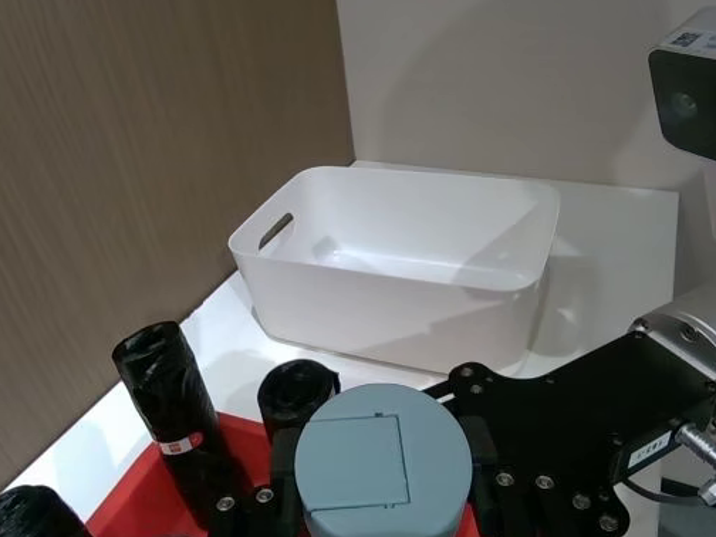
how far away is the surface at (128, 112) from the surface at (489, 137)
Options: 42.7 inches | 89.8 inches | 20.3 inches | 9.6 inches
20.3 inches
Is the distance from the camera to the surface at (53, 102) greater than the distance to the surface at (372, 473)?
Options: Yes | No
Yes
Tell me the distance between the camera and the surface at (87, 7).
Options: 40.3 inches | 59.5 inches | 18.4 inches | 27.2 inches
18.4 inches
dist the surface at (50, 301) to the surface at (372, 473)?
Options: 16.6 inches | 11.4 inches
16.6 inches
